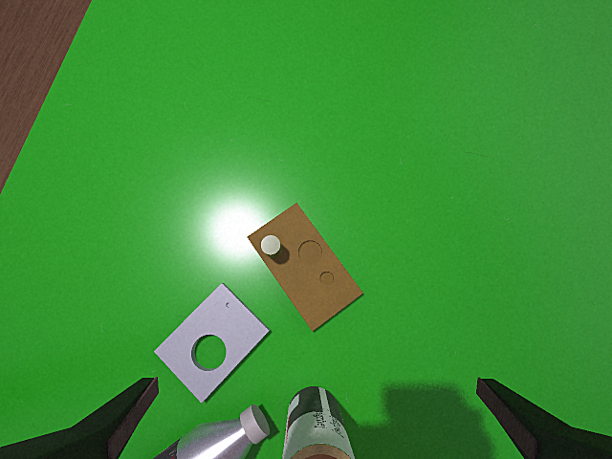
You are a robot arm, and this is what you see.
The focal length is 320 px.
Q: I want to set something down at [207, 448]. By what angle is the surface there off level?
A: 40 degrees
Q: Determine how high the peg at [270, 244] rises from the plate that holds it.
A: 3 cm
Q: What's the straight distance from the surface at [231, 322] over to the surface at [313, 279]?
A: 10 cm
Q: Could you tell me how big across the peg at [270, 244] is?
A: 2 cm
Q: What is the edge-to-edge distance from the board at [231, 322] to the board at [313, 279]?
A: 4 cm
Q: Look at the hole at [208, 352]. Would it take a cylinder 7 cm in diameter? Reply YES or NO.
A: NO
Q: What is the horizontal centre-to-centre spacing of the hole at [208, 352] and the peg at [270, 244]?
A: 13 cm
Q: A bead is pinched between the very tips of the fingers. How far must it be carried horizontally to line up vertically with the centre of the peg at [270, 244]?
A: 8 cm
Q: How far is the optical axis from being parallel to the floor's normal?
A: 11 degrees
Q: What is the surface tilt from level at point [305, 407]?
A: 90 degrees
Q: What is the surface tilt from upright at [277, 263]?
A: 89 degrees
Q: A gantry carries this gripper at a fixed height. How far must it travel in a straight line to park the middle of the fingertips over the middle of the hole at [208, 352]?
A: 11 cm
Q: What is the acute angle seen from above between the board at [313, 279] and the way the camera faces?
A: 39 degrees
